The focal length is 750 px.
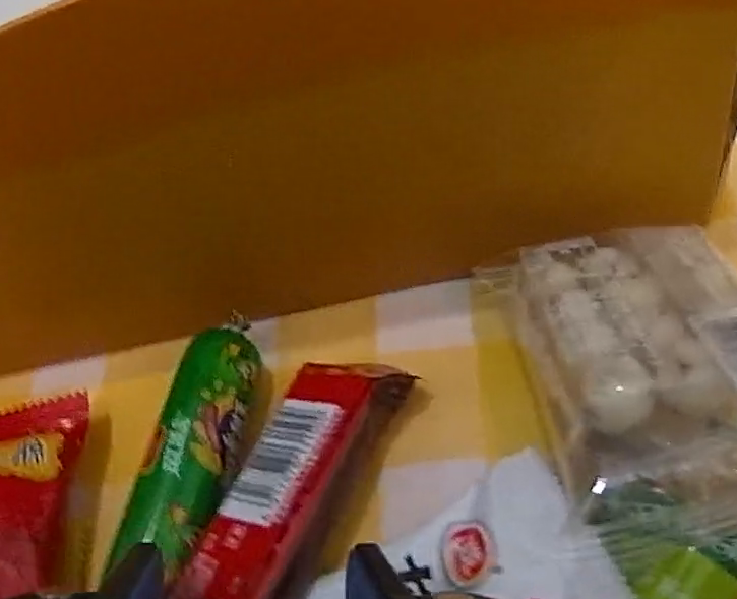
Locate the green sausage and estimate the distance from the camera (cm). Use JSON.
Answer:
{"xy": [187, 451], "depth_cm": 18.2}

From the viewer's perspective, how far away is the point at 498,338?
8.26 inches

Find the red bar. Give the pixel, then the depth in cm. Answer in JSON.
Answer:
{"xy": [258, 542], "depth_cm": 16.1}

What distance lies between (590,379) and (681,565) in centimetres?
4.5

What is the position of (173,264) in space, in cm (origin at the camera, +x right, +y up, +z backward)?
(-5.3, 1.0, -20.3)

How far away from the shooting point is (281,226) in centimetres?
19.7

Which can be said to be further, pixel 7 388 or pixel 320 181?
pixel 7 388

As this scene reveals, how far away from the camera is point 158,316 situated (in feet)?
0.726

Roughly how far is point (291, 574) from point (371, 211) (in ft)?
0.302

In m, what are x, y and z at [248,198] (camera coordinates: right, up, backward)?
(-0.029, 0.025, -0.186)

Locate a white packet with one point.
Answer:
(471,562)

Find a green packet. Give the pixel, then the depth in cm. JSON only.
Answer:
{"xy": [689, 573], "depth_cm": 13.3}

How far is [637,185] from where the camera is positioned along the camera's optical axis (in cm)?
19.9

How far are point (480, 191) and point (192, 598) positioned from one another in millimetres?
122

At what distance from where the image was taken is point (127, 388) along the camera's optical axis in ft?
0.738

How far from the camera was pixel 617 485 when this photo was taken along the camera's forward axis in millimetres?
147

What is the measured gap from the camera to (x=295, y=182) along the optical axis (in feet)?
0.602

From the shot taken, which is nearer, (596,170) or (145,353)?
(596,170)

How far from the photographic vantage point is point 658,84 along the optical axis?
0.170 m

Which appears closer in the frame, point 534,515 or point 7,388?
point 534,515

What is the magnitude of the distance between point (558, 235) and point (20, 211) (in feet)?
0.476
